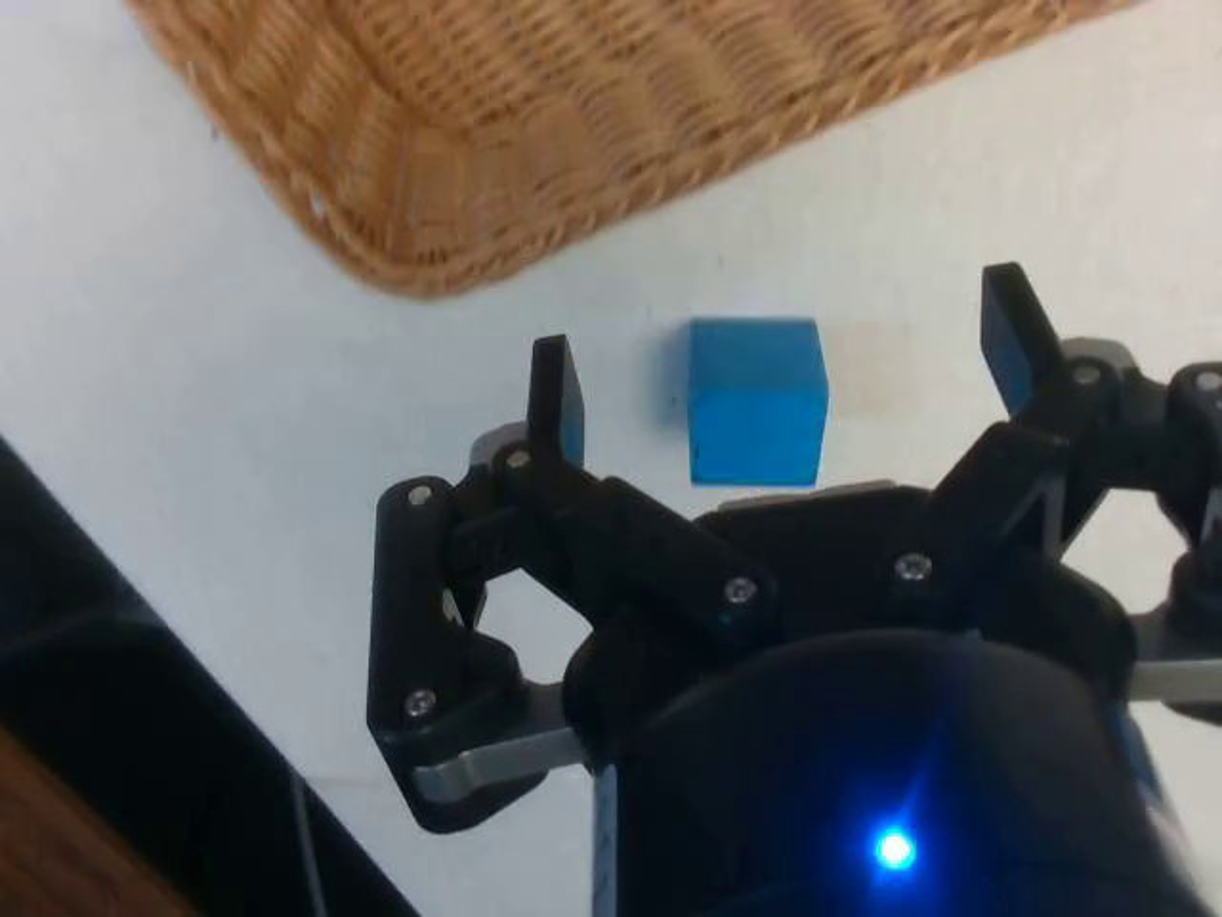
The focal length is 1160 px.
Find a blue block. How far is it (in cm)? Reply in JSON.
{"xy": [757, 400], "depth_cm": 42.8}
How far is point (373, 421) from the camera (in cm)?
50.3
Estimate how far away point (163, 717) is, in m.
1.640
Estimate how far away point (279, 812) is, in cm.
148.9
